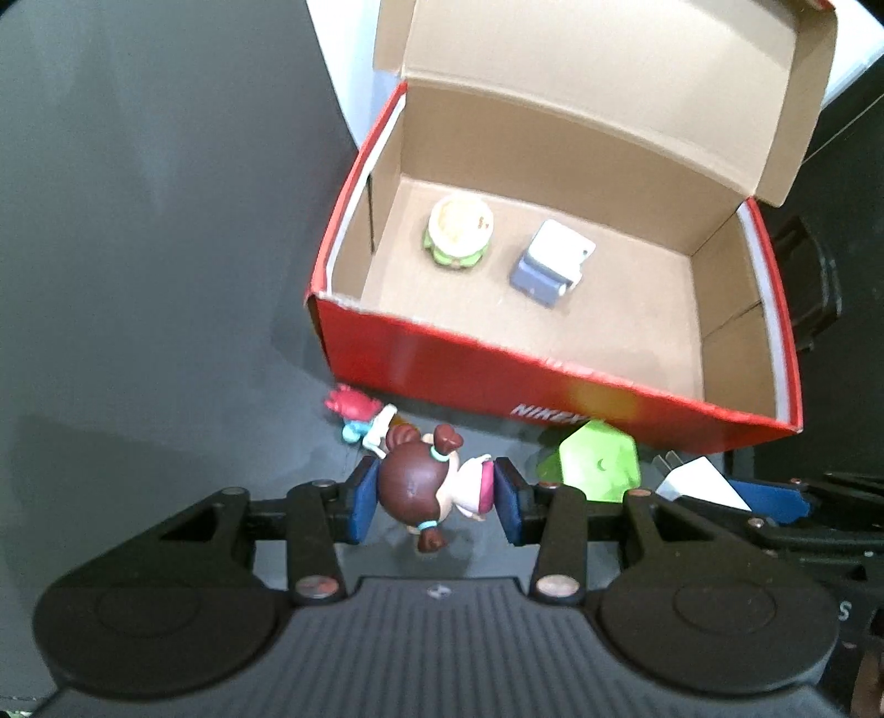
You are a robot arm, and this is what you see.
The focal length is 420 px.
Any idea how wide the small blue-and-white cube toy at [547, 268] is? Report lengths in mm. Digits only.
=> 44
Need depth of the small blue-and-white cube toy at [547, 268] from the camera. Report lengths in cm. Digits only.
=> 28.8
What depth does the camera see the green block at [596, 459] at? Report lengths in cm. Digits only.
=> 23.5
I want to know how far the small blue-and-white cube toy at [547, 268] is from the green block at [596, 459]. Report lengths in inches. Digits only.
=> 5.4
